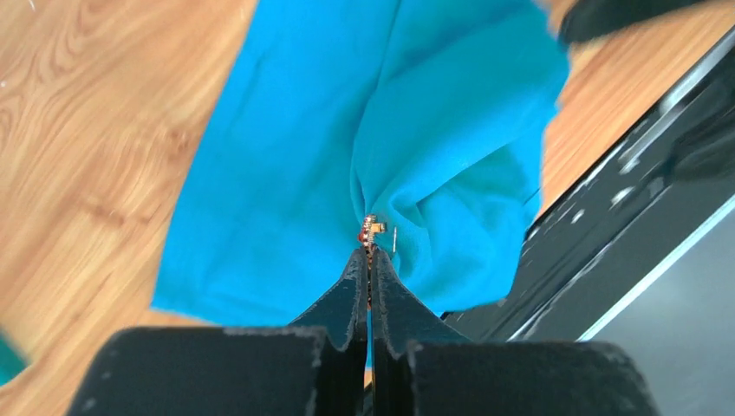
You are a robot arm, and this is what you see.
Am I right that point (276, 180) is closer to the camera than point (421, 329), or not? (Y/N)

N.

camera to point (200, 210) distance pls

Around 312 millimetres.

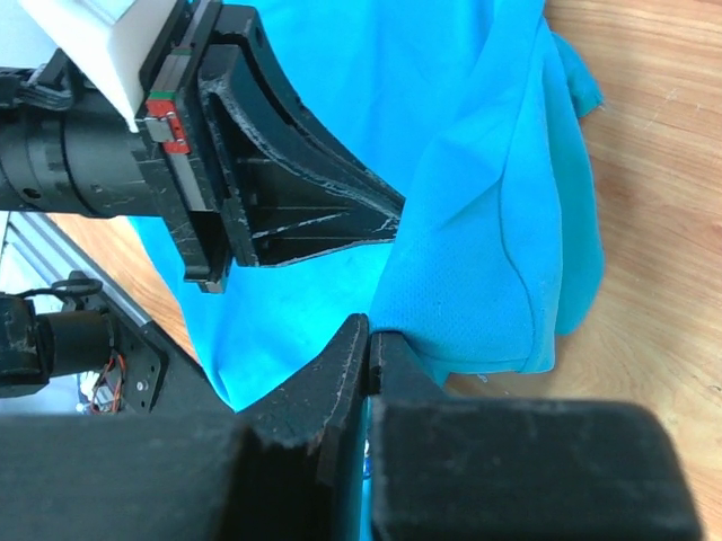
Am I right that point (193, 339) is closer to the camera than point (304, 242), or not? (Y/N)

N.

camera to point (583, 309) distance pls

Around 229 millimetres.

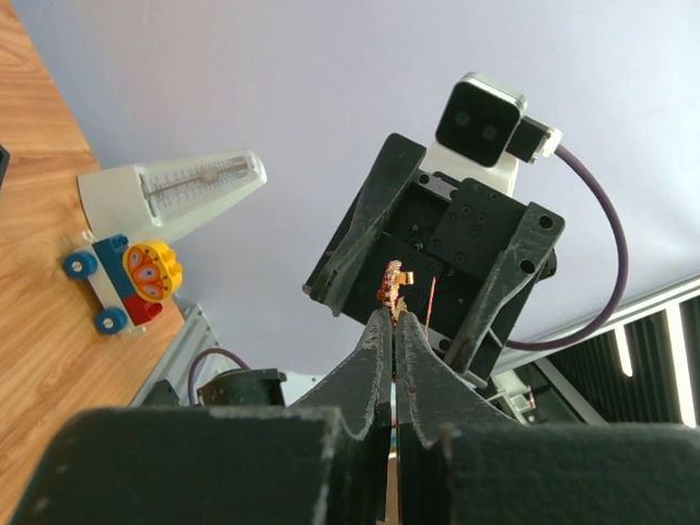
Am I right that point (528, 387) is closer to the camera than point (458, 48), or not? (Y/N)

N.

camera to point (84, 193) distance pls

Around 577 millimetres.

